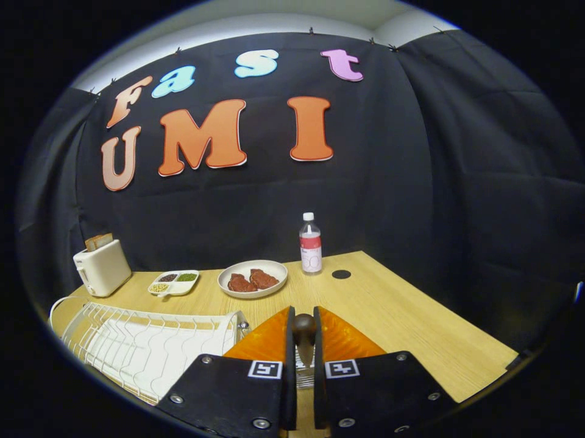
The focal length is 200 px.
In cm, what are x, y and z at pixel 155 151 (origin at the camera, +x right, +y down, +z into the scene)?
(-50.8, -29.0, 57.1)

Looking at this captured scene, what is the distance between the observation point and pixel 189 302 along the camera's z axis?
392mm

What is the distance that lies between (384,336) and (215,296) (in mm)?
381

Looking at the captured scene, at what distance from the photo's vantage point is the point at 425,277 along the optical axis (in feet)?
2.458

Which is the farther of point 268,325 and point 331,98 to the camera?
point 331,98

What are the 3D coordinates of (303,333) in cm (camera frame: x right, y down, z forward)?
(0.5, 7.8, 10.1)

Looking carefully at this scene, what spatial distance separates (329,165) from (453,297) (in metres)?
0.795

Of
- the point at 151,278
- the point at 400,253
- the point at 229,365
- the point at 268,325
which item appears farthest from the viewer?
the point at 400,253

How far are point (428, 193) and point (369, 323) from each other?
26.96 inches

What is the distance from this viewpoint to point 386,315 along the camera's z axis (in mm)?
296

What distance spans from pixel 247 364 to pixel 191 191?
661 millimetres

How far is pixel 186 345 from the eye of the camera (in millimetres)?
236

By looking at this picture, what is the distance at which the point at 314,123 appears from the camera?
0.617m

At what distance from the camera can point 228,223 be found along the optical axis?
2.098ft

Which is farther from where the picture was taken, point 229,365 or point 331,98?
point 331,98

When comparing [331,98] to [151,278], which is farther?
[331,98]

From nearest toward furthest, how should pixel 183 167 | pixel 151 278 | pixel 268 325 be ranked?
pixel 268 325 < pixel 151 278 < pixel 183 167

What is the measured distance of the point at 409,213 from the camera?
0.696 meters

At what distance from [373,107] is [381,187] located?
1.250 ft

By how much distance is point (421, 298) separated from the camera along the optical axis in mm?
322

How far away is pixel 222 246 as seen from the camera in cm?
64.8

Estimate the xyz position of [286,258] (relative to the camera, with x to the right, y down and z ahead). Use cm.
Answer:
(-2.1, 15.8, 67.7)

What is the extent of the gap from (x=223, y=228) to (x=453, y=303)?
0.969 m
